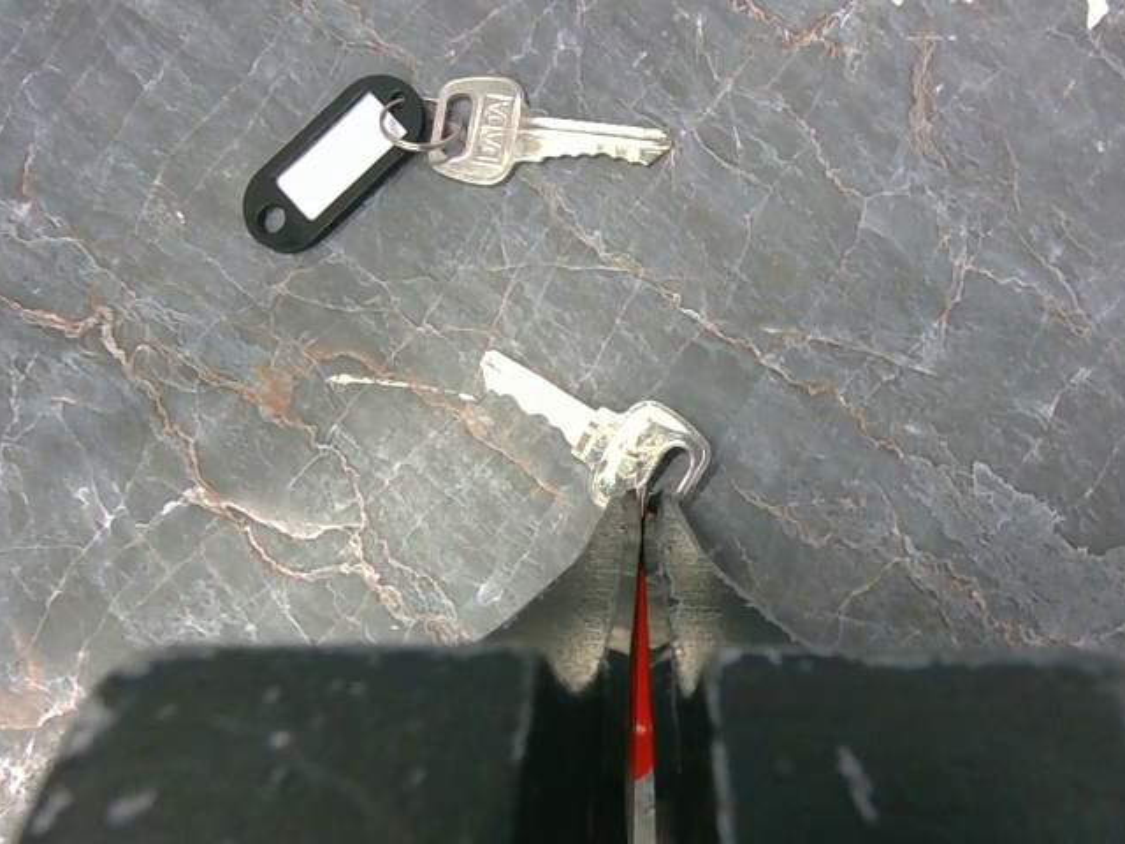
[request] Sweeping a sheet leftward across the whole view, which ends up covered first: the silver key near (514, 136) or the black key near (331, 166)?
[reply] the silver key
[request] Which direction, left or right from the camera's perspective, does the silver key near (514, 136) travel if someone pushes it directly toward the black key near (331, 166)?
[reply] left
